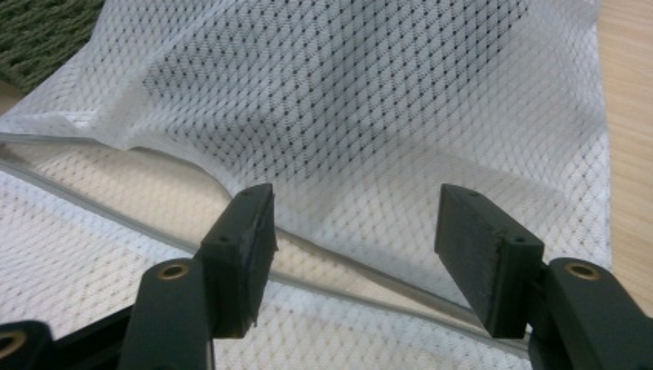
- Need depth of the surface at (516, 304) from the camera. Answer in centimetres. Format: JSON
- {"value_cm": 7.3}
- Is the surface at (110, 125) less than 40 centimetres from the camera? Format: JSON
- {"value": true}
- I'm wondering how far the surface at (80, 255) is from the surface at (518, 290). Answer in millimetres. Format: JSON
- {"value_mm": 205}
